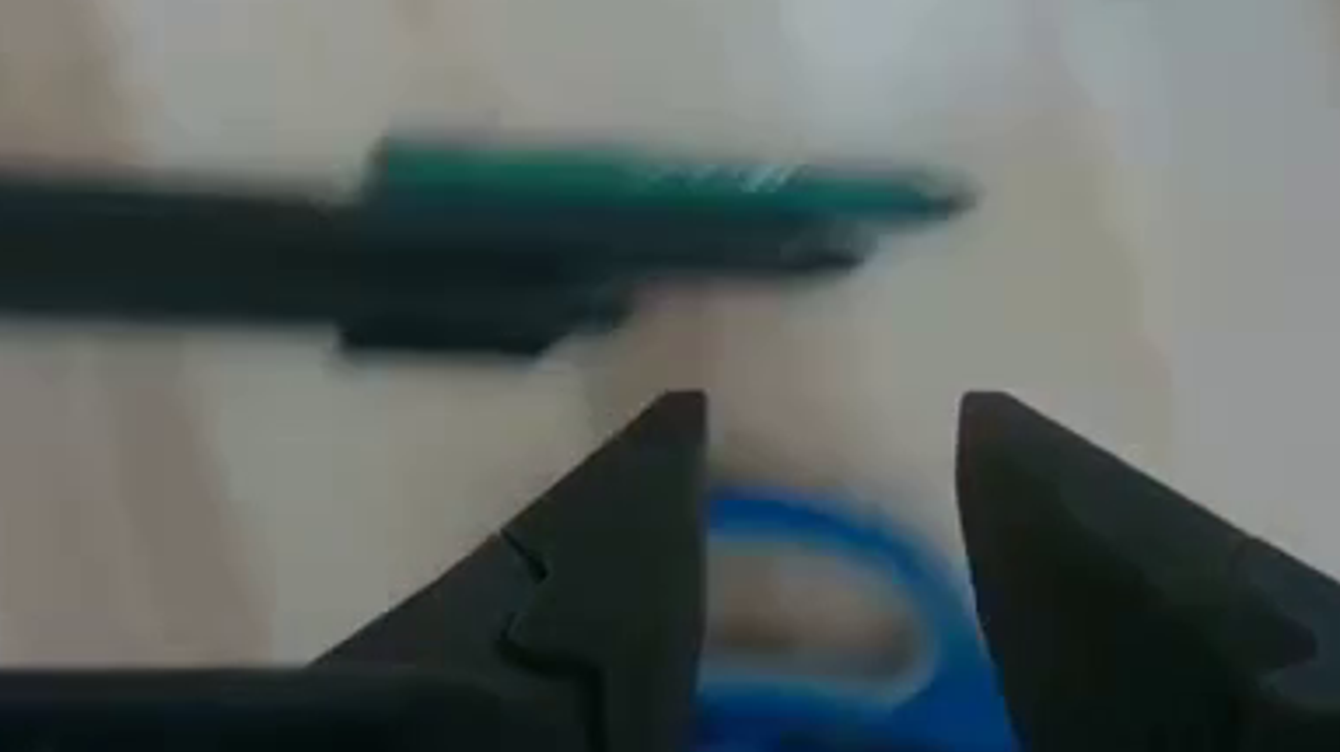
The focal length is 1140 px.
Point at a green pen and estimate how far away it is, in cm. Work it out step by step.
Position in the image: (449, 169)
Edges: (369, 167), (970, 194)
Size in the image = sqrt((970 - 369)^2 + (194 - 167)^2) = 602 px
Real size: about 9.0 cm
Distance = focal length * real size / size in the image = 1140 * 9.0 / 602 = 17.0 cm
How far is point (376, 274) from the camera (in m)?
0.16
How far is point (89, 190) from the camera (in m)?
0.16
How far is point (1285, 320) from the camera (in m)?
0.18
